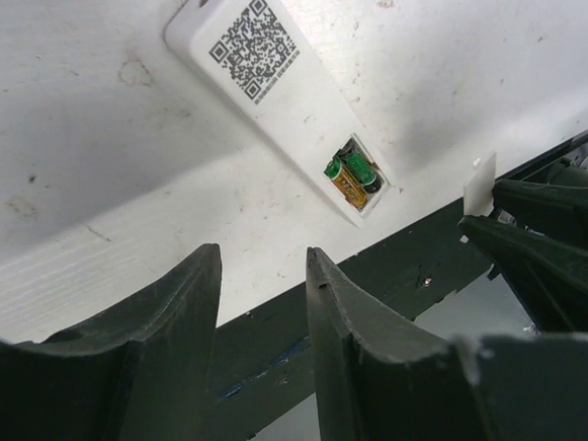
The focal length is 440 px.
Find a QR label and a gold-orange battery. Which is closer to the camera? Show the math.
QR label: pixel (254, 51), depth ≈ 14.8 cm
Gold-orange battery: pixel (338, 174), depth ≈ 20.9 cm
Depths: 14.8 < 20.9
Closer: QR label
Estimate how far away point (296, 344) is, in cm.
30.0
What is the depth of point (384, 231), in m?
0.303
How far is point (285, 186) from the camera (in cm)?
22.1
